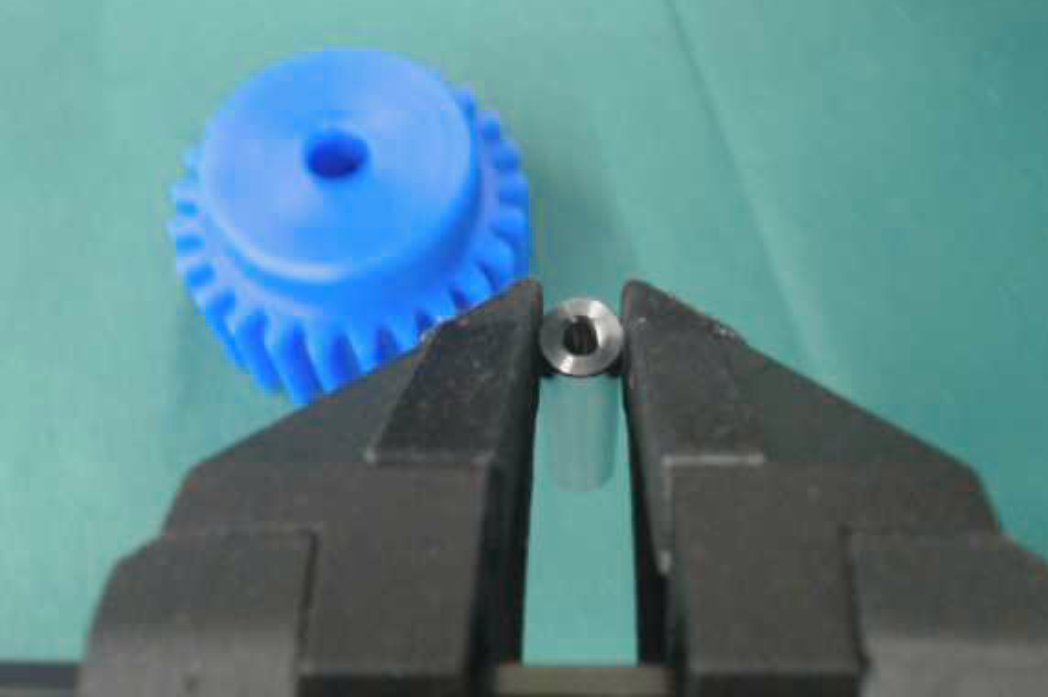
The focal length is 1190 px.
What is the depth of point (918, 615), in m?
0.079
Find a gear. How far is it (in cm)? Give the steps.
Location: (353, 197)
Opposite edges: (194, 301), (487, 112)
Apparent span = √((487 - 194)² + (301 - 112)²) = 349 px
Real span ≈ 7.9 cm
Distance from the camera = focal length · real span / apparent span = 1190 · 7.9 / 349 = 26.9 cm
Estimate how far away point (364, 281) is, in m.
0.243
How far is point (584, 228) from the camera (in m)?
0.298
